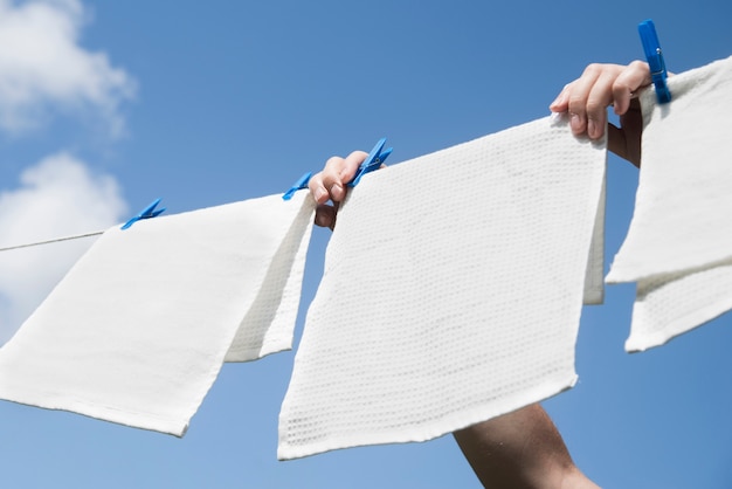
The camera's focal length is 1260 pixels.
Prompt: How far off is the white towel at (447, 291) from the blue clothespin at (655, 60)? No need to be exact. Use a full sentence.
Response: The estimated distance from the white towel at (447, 291) to the blue clothespin at (655, 60) is 0.29 metres.

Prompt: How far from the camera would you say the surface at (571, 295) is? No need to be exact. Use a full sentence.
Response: The distance between the lens and the surface at (571, 295) is 1.10 metres.

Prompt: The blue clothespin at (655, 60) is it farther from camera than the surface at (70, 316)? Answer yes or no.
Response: No.

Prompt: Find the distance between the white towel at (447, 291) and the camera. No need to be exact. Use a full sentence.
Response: In camera coordinates, the white towel at (447, 291) has a depth of 1.19 metres.

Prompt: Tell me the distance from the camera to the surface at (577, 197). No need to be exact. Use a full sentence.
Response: The surface at (577, 197) sits 1.16 metres from the camera.

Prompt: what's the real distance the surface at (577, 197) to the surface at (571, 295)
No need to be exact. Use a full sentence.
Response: From the surface at (577, 197) to the surface at (571, 295) it is 0.11 metres.

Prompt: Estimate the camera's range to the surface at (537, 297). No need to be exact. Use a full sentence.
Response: The camera depth at the surface at (537, 297) is 1.12 metres.

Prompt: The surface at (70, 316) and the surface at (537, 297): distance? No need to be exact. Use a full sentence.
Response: Going straight from the surface at (70, 316) to the surface at (537, 297) covers 0.57 metres.

